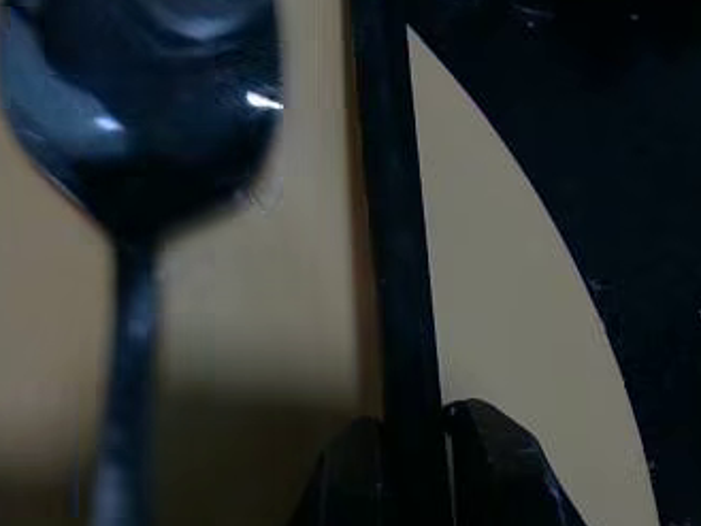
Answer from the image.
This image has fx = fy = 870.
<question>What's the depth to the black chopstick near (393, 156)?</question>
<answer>about 12.0 centimeters</answer>
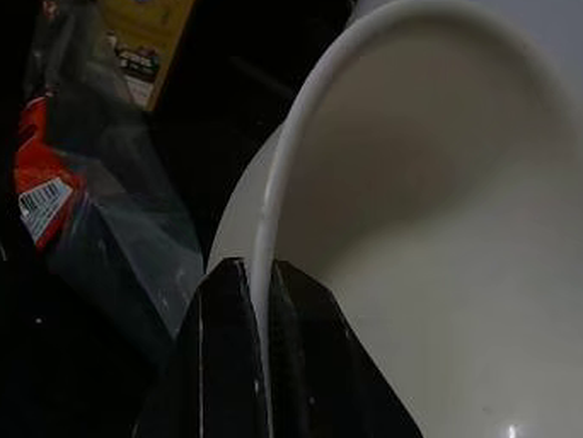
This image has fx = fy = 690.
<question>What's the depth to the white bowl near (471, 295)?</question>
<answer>about 18.1 centimeters</answer>
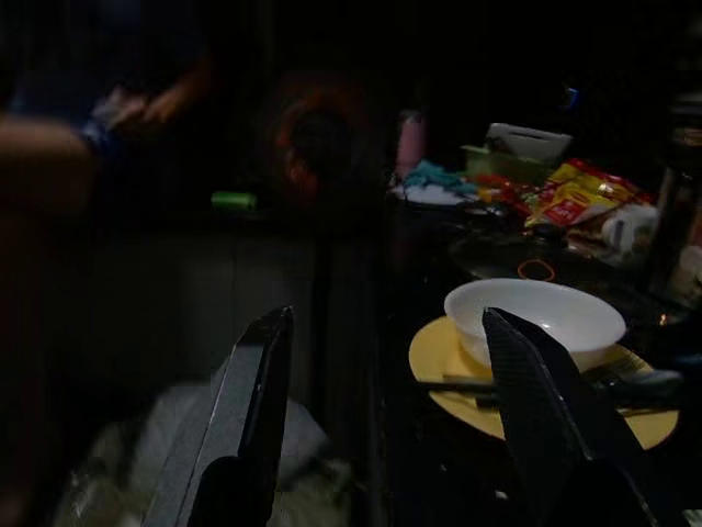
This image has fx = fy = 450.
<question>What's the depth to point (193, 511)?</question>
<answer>about 6.1 centimeters</answer>
